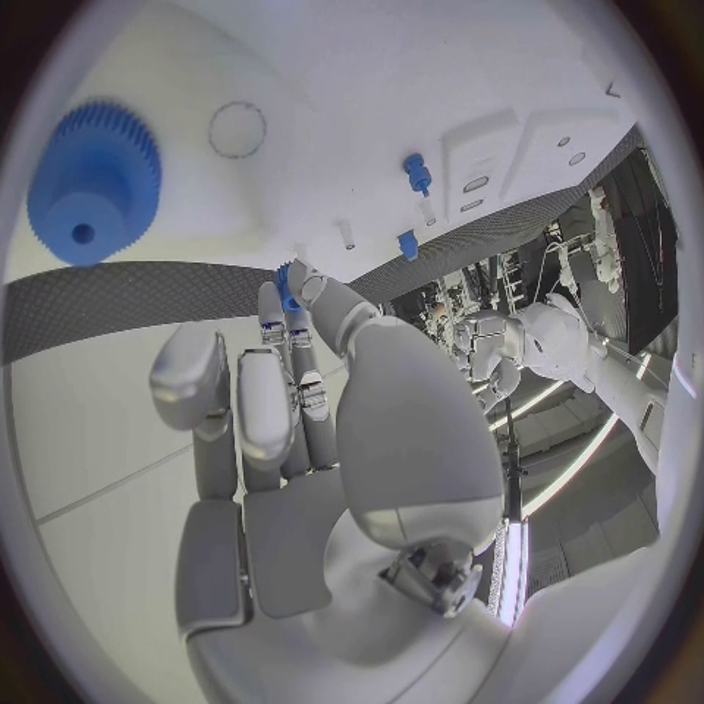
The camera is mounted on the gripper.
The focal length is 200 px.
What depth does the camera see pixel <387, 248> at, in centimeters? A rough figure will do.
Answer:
~23 cm
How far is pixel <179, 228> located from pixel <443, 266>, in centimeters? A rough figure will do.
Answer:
~49 cm
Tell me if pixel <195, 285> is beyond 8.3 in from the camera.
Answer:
Nope
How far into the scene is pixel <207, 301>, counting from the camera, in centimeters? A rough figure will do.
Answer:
~18 cm
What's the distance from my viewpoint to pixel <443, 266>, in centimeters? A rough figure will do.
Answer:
~43 cm
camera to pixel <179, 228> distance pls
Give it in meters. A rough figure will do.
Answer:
~0.08 m
